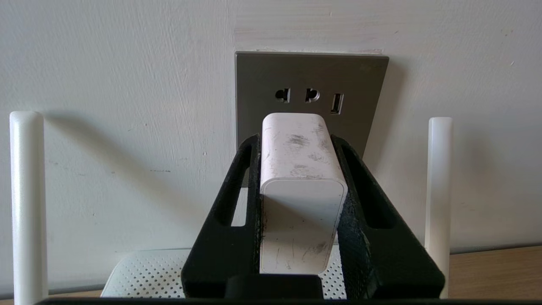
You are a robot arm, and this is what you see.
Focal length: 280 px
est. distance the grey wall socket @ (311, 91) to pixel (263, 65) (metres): 0.031
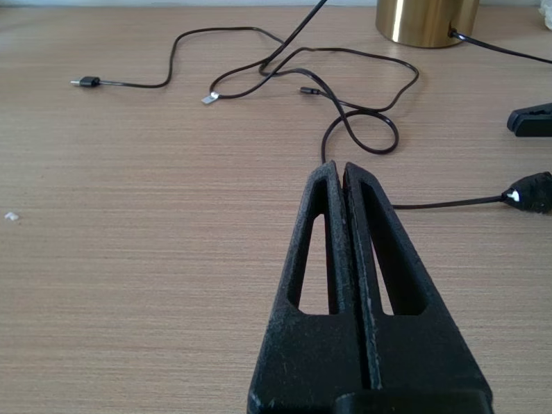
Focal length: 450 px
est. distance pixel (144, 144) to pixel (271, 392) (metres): 0.402
